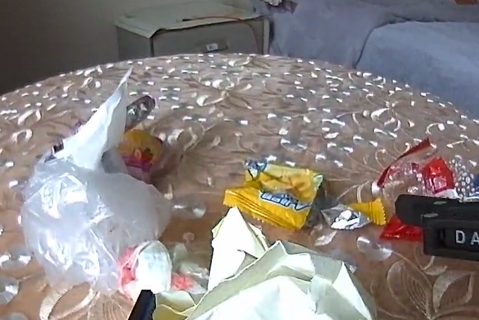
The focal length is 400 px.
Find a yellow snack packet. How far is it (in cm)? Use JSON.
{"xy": [277, 195], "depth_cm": 25.0}
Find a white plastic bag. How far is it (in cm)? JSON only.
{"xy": [83, 213], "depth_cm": 17.5}
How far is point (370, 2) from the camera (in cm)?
123.9
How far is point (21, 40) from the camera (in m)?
1.227
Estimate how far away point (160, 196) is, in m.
0.218
